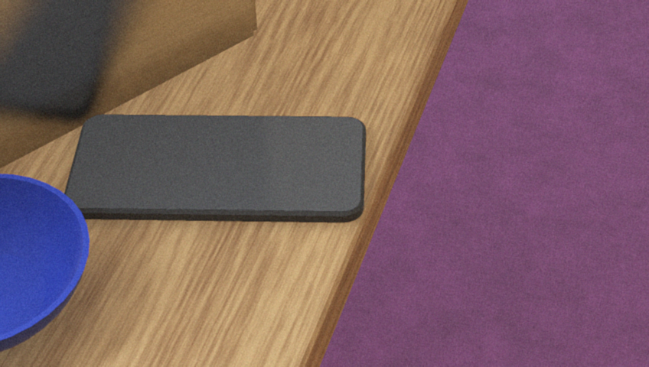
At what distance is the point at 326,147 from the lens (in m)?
0.677

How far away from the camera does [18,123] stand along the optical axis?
0.675 meters

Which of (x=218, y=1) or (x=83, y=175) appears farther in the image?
(x=218, y=1)

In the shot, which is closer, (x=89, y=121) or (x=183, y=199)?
(x=183, y=199)

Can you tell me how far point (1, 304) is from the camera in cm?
61.0

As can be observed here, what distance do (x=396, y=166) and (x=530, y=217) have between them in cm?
104.5

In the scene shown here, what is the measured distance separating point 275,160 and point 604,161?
1.202 m

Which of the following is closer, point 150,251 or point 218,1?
point 150,251

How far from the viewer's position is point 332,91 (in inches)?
28.44

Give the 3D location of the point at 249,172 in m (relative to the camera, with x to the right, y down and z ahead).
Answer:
(-0.040, -0.006, 0.665)

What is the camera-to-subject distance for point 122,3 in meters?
0.677

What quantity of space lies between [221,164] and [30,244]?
10.9 cm

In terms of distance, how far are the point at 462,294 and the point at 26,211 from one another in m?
1.055

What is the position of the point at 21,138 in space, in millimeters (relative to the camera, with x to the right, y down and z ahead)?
(-166, -25, 682)

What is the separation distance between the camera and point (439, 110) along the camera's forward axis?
1.881 meters

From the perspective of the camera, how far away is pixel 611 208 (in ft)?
5.667

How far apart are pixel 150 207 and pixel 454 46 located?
1.393m

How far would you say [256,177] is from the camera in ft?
2.172

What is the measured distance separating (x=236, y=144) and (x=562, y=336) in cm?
98.1

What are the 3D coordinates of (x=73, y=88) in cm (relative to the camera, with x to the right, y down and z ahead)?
(-13.9, -5.3, 68.7)

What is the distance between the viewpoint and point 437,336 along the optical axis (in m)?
1.577
